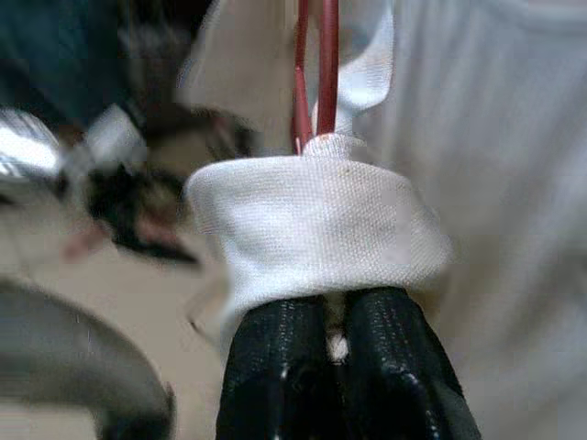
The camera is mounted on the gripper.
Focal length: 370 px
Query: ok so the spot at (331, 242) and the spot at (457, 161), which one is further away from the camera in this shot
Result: The spot at (457, 161).
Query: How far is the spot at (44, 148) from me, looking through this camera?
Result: 313 mm.
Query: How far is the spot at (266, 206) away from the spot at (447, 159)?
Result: 395 mm.
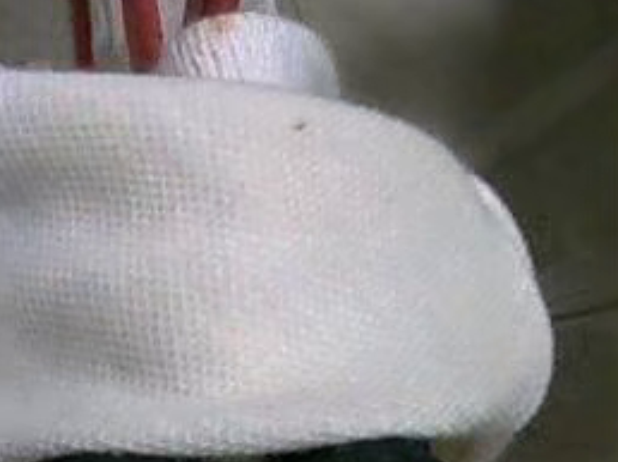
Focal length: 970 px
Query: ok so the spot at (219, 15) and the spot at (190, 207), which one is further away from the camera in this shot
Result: The spot at (219, 15).
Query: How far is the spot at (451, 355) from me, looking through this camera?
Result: 79 mm.
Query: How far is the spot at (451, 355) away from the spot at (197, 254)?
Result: 23 mm.
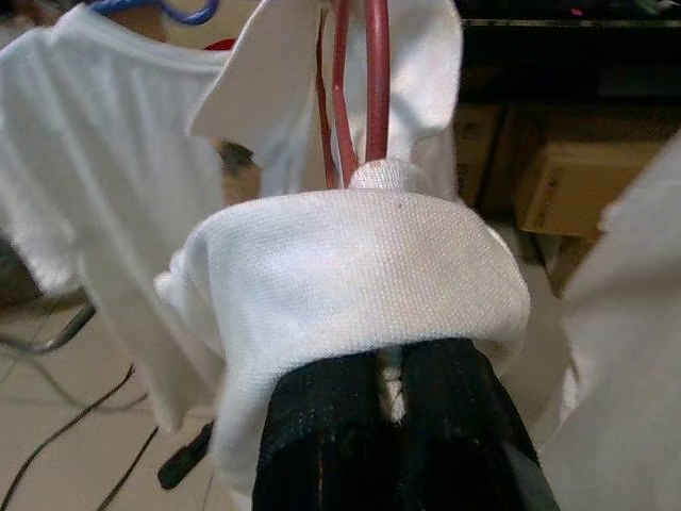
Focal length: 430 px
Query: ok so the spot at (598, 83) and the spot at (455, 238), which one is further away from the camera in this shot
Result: The spot at (598, 83).
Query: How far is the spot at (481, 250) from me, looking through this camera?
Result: 78 mm.
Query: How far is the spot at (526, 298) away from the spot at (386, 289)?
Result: 33 mm.
